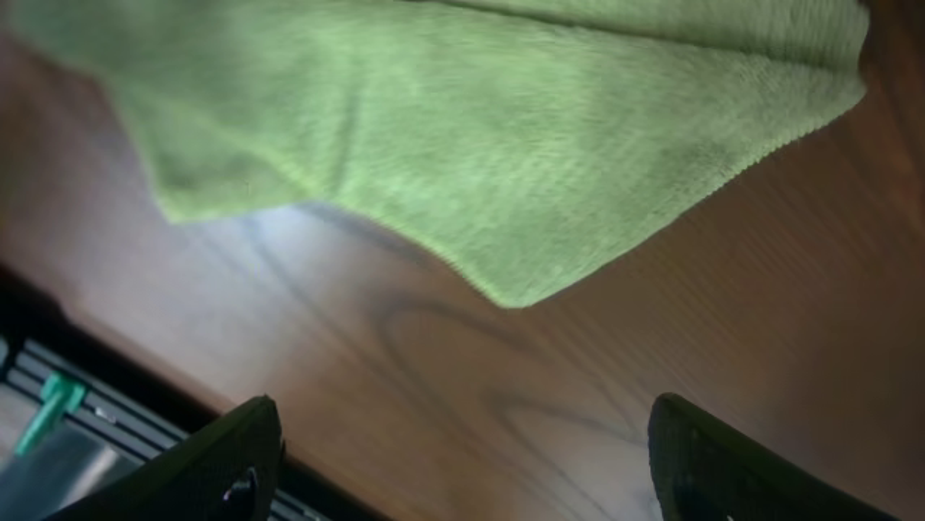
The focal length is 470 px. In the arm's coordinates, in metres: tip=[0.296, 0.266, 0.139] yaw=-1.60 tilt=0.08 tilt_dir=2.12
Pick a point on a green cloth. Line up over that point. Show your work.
Green cloth: pixel (522, 128)
Where the gripper would land: (480, 194)
Offset right in the picture ≈ 0.018 m
Offset up in the picture ≈ 0.032 m
Picture right, in the arm's axes = (cos(yaw), sin(yaw)) = (cos(-1.60), sin(-1.60)) = (-0.029, -1.000)
Picture up, in the arm's axes = (-sin(yaw), cos(yaw)) = (1.000, -0.029)
Move = offset right * picture right + offset up * picture up = 0.018 * (-0.029, -1.000) + 0.032 * (1.000, -0.029) = (0.031, -0.019) m
New position = tip + move = (0.296, 0.266) + (0.031, -0.019) = (0.327, 0.247) m
Distance to move = sqrt(0.031^2 + (-0.019)^2) = 0.036 m
Lined up before moving (within 0.02 m)? 0.036 >= 0.02, so no
